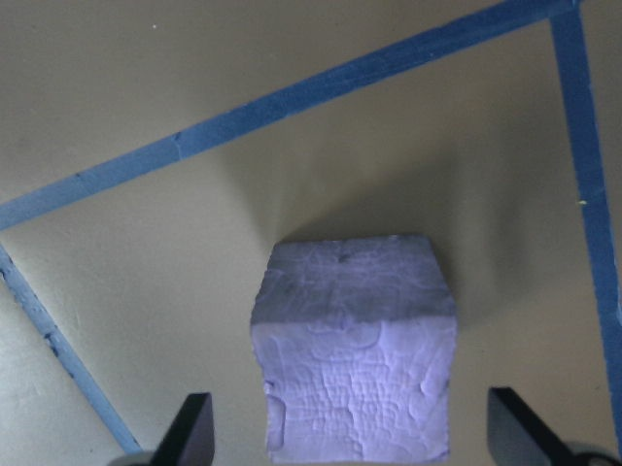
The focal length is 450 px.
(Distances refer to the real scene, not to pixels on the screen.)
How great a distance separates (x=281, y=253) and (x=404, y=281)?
0.165ft

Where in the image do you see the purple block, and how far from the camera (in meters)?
(355, 349), 0.134 meters

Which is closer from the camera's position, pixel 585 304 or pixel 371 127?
pixel 371 127

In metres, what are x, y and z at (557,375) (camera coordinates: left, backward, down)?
(-0.110, -0.203, 0.065)

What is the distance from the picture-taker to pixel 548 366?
0.662 ft

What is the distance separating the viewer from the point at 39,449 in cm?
24.0

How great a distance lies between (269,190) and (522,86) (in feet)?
0.322

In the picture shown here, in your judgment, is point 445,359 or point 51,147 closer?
point 445,359

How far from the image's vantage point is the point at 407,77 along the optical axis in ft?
0.514

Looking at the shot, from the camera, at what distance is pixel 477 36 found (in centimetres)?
15.0

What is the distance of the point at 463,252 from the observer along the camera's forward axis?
18.2cm

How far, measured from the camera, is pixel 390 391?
0.138 m

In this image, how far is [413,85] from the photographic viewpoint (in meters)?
0.158

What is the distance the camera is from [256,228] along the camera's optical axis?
0.599 feet

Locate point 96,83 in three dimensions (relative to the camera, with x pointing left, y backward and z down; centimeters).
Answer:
(7.9, -16.3, -5.4)

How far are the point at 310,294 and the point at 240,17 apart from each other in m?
0.096

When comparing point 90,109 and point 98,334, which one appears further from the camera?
point 98,334

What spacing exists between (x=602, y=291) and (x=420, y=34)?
0.128 meters
